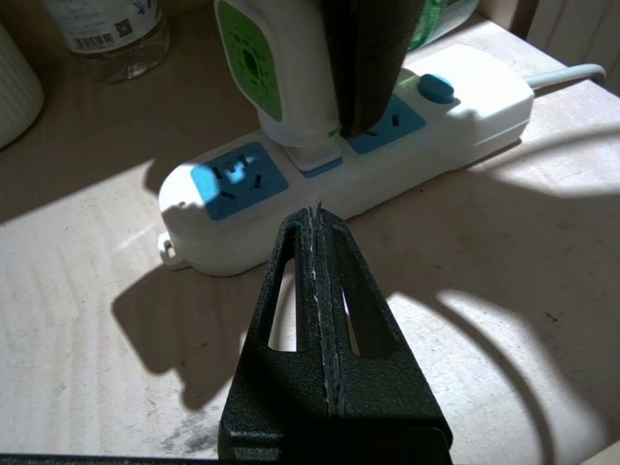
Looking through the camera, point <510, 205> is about 19.6 centimeters away.
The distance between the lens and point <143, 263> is 19.5 centimeters.
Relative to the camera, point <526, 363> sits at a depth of 15.6 centimeters.
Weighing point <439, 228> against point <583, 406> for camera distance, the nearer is point <583, 406>.
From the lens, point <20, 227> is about 21.5 centimeters away.
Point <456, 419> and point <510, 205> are 9.9 centimeters apart.
